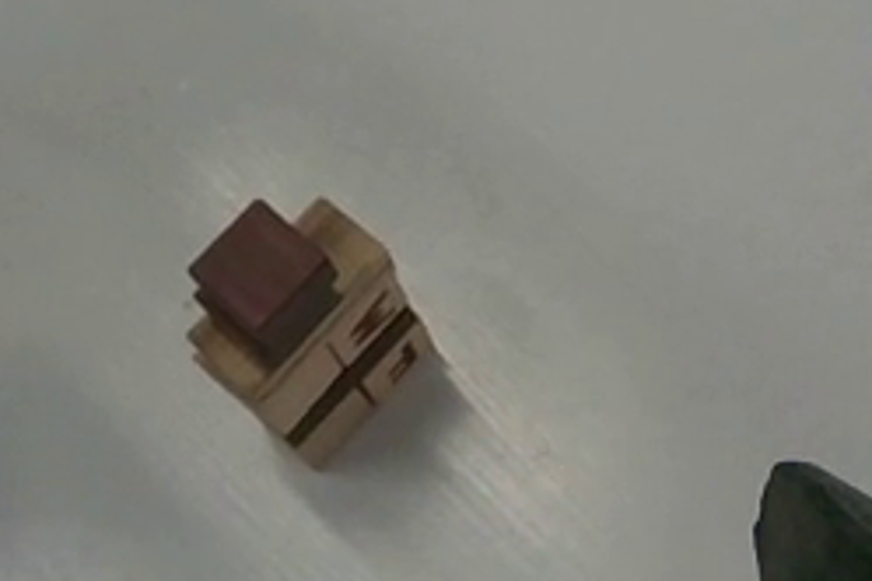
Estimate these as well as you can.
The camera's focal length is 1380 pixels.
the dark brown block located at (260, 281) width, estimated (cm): 3.7
